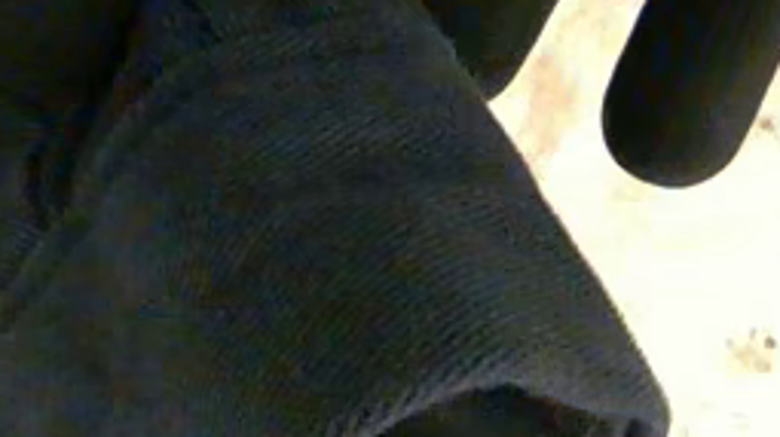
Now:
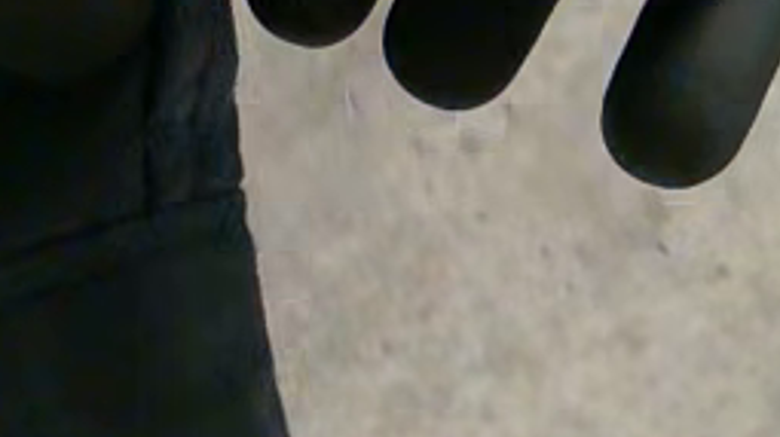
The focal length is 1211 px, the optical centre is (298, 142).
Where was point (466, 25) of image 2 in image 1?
moved
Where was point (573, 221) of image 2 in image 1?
out of view
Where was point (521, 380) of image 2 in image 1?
out of view
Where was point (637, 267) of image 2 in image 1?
out of view
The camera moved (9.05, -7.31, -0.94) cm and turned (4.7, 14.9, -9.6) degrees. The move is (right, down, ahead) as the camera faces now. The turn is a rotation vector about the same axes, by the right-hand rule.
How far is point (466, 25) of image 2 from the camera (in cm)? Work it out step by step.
Same point in image 1: it moved, so can't triangulate
Estimated depth ≈ 13.5 cm
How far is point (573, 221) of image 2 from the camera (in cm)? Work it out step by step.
Same point in image 1: out of view, so can't triangulate
Estimated depth ≈ 64.1 cm
